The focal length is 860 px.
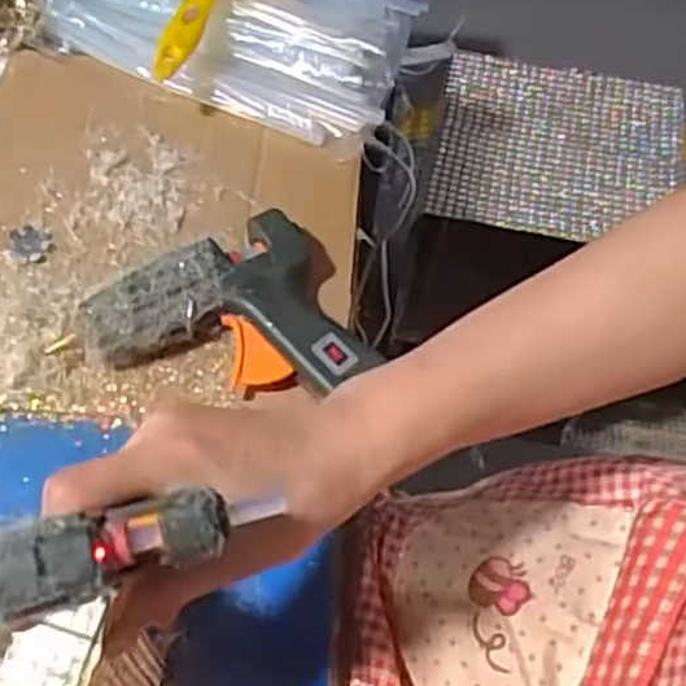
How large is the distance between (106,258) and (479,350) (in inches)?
13.36

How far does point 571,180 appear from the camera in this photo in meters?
1.011

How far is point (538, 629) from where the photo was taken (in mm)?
470

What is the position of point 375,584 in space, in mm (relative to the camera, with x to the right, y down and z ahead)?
(18, 138, 512)

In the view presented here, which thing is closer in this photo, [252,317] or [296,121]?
[252,317]

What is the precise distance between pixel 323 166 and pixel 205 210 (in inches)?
4.02

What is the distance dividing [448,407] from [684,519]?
0.168 meters

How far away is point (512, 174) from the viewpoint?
3.312ft

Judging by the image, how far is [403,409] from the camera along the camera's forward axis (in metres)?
0.368

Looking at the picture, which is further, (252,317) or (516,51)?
(516,51)

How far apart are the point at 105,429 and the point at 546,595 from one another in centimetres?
28.1

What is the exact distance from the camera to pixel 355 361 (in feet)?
1.786

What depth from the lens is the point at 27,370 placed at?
55.7 centimetres

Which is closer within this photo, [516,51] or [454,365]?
[454,365]

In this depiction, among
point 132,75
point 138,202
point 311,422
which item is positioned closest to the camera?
point 311,422

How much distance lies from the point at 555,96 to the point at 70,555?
3.131ft

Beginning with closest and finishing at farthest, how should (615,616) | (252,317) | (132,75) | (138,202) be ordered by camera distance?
(615,616)
(252,317)
(138,202)
(132,75)

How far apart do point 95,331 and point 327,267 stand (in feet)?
0.553

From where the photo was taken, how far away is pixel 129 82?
2.313ft

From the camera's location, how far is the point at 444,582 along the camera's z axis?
1.637ft

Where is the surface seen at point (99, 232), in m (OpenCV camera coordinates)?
(-0.181, -0.082, 0.627)

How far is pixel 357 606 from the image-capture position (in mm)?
507

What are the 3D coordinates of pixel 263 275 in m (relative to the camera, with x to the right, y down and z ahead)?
(-0.053, -0.046, 0.573)
